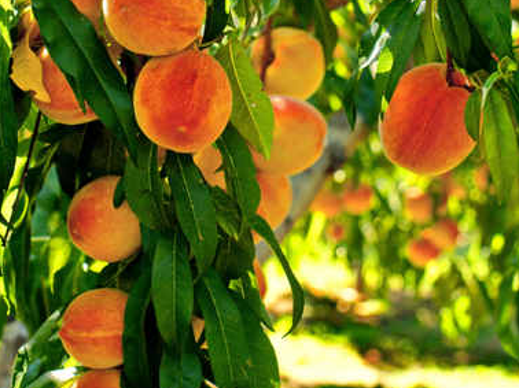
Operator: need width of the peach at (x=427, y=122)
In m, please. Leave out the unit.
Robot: 0.071
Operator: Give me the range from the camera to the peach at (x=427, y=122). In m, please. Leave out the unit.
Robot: 0.678
